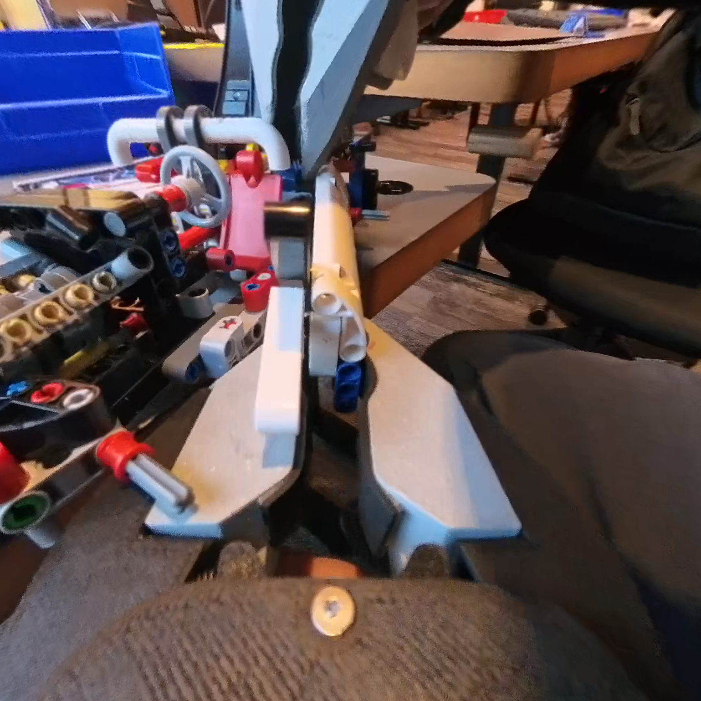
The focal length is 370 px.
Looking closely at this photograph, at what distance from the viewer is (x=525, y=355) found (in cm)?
31.3

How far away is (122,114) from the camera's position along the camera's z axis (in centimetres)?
33.5

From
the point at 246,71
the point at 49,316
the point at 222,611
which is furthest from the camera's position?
the point at 246,71

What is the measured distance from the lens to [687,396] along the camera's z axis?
0.852 feet

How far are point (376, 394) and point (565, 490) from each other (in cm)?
20.2

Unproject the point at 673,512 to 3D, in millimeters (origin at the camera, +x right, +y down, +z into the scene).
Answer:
(175, 88, 205)

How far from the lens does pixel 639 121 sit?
614 mm

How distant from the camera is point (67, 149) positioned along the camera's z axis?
331 millimetres

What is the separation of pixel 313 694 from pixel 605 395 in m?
0.295

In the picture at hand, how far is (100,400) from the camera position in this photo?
6.9 cm

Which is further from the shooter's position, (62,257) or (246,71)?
(246,71)

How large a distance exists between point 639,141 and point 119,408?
81.8 cm

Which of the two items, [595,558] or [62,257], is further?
[62,257]

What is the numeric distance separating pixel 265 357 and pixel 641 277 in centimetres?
76.3

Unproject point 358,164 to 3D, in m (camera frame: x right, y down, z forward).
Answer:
(0.003, -0.090, 0.179)

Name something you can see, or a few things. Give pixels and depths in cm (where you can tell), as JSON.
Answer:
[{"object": "blue bin", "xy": [32, 92]}, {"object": "grey steering wheel", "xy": [195, 184], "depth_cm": 12.6}, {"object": "long white beam", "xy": [332, 229], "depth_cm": 11.8}, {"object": "half-built lego car", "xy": [55, 309], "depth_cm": 8.3}, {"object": "dark chair", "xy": [656, 305], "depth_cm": 60.0}]

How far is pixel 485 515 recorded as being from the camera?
2.61 inches

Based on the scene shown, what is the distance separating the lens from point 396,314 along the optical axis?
1314 mm
